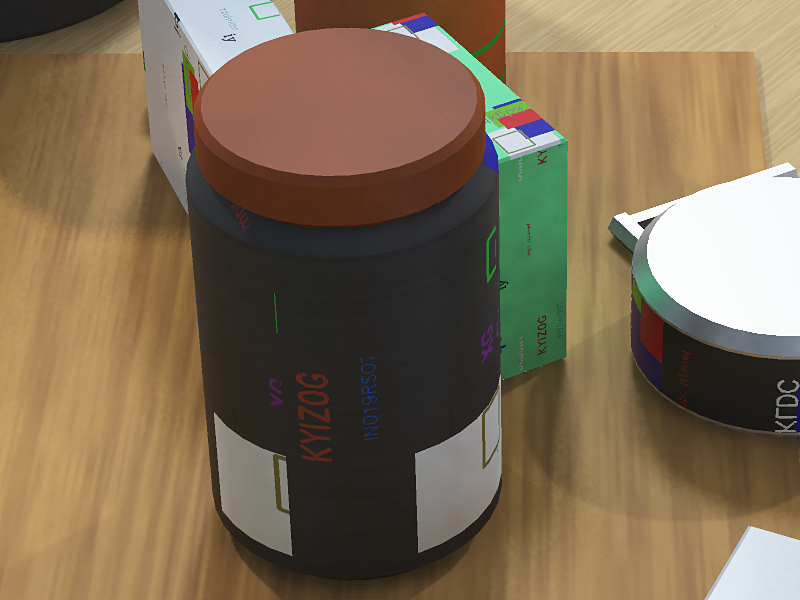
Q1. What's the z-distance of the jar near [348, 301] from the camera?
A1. 27.6 in

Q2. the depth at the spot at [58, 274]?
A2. 34.5 in

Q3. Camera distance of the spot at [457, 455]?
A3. 29.3 in

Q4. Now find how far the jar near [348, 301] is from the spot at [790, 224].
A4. 7.0 in

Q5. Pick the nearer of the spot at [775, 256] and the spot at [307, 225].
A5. the spot at [307, 225]

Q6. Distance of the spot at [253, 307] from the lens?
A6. 28.0 in

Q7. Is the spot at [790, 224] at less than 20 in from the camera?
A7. no

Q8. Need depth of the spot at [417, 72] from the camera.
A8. 28.4 in

